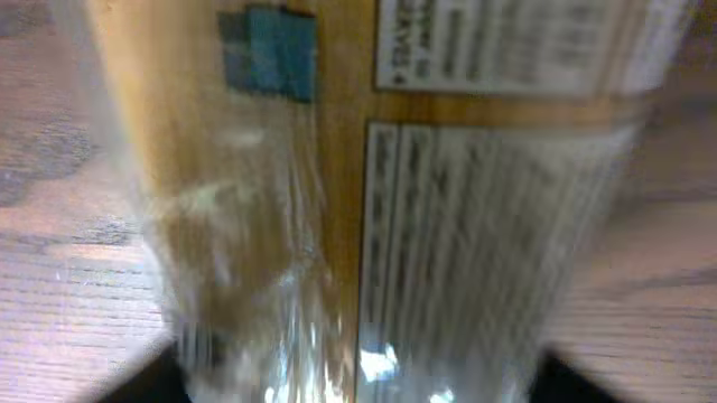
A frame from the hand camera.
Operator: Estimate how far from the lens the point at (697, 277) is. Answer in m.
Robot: 0.085 m.
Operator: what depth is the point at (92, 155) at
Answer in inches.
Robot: 3.3 in.
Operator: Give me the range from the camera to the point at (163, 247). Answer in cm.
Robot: 9.5 cm.
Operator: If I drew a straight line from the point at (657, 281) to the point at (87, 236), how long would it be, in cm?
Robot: 14.5 cm.
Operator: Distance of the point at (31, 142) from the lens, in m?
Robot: 0.084 m.
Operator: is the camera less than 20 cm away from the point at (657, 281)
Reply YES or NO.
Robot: YES.
